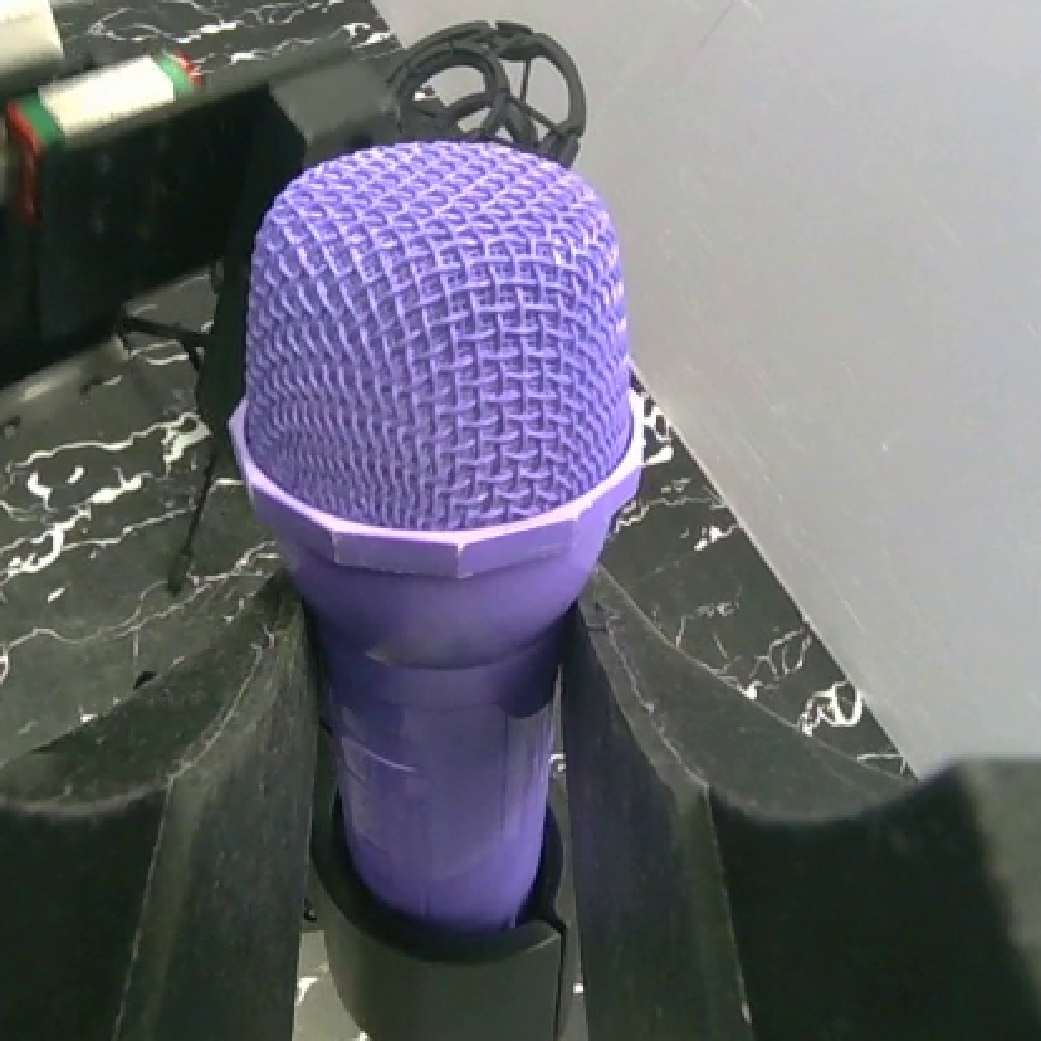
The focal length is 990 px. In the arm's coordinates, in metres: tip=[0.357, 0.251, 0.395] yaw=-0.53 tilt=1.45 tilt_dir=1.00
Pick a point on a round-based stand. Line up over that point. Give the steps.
Round-based stand: at (418, 986)
Spot straight below the gripper: (446, 586)
Error right in the picture ≈ 0.008 m, after correcting for the viewing angle (in raw pixels, the point is left of the landing spot)
Error up in the picture ≈ -0.051 m
Picture right, in the arm's axes = (cos(yaw), sin(yaw)) = (cos(-0.53), sin(-0.53)) = (0.863, -0.506)
Picture up, in the arm's axes = (-sin(yaw), cos(yaw)) = (0.506, 0.863)
Move = error right × picture right + error up × picture up = 0.008 × (0.863, -0.506) + (-0.051) × (0.506, 0.863) = (-0.019, -0.048) m
New position = tip + move = (0.357, 0.251) + (-0.019, -0.048) = (0.338, 0.203) m
Length of the move = √((-0.019)² + (-0.048)²) = 0.052 m
Lined up to begin with (within 0.02 m)? 0.052 ≥ 0.02, so no
